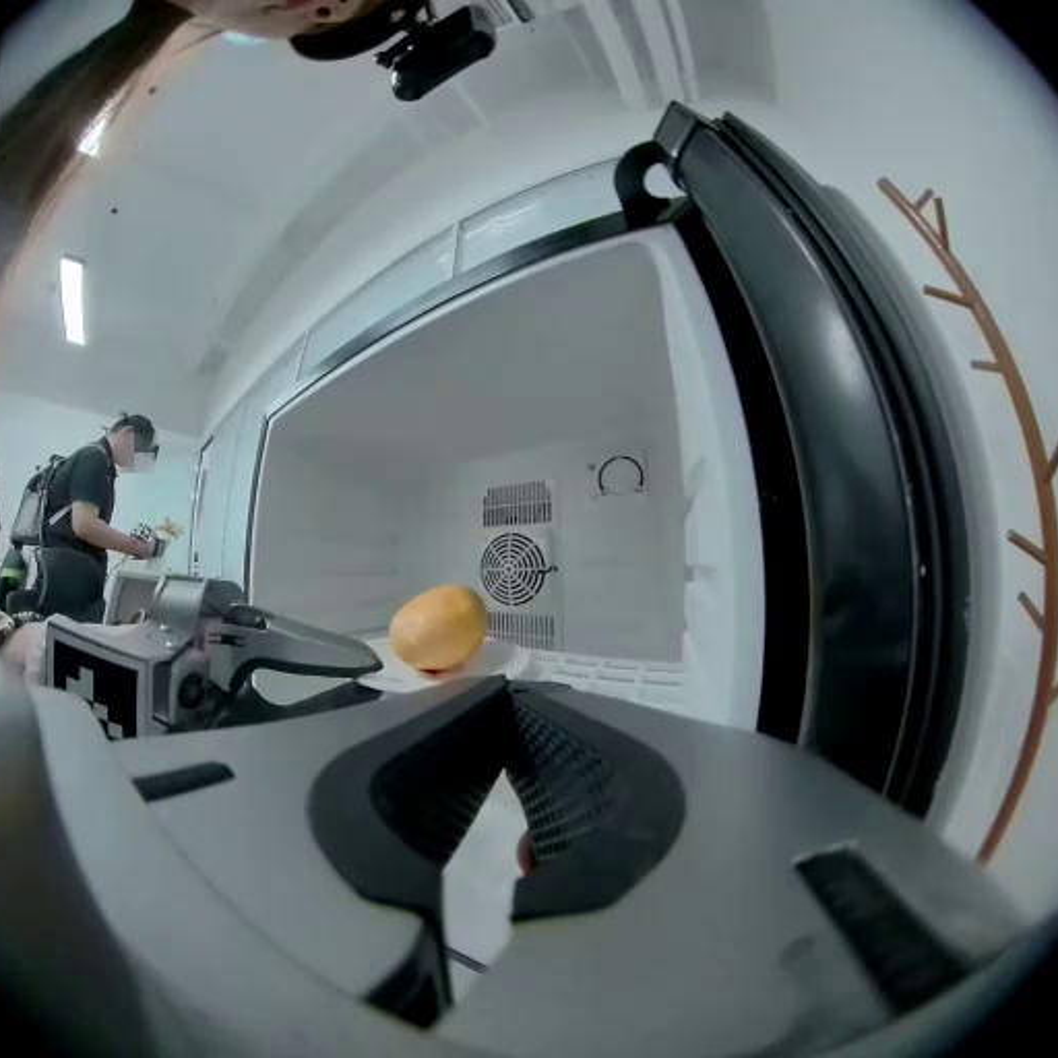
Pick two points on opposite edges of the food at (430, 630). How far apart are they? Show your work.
Actual span ≈ 6.9 cm
Endpoints: (389, 630), (486, 630)
Apparent span = 486 - 389 = 97 px
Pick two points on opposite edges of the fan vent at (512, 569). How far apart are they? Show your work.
Actual span ≈ 7.9 cm
Endpoints: (488, 545), (537, 594)
Apparent span = √((537 - 488)² + (594 - 545)²) = 69 px
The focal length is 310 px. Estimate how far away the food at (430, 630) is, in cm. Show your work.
Depth = focal length · actual span / apparent span = 310 · 6.9 / 97 = 22.1 cm
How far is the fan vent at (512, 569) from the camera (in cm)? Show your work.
Depth = focal length · actual span / apparent span = 310 · 7.9 / 69 = 35.5 cm
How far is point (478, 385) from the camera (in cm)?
22.2
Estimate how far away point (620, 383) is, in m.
0.20
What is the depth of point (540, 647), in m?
0.31
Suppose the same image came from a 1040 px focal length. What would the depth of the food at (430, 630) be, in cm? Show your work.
Depth = focal length · actual span / apparent span = 1040 · 6.9 / 97 = 74.0 cm
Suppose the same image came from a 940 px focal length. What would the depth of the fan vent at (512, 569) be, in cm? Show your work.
Depth = focal length · actual span / apparent span = 940 · 7.9 / 69 = 107.6 cm
